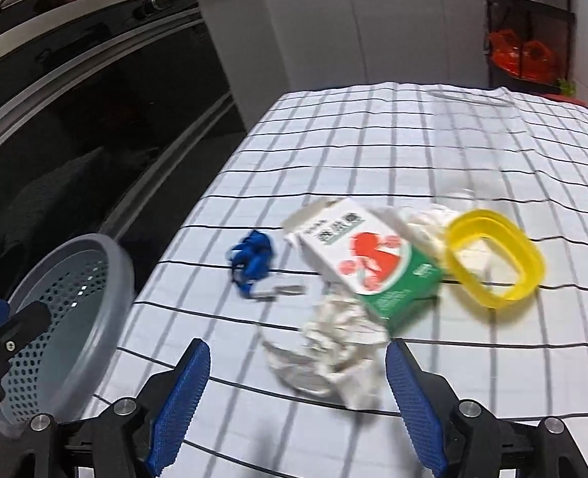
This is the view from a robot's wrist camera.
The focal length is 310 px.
depth to the spot at pixel 413,244: 7.7 inches
the spot at pixel 542,405 depth estimate: 4.6 inches
distance camera to the spot at pixel 239,128: 37.4 inches
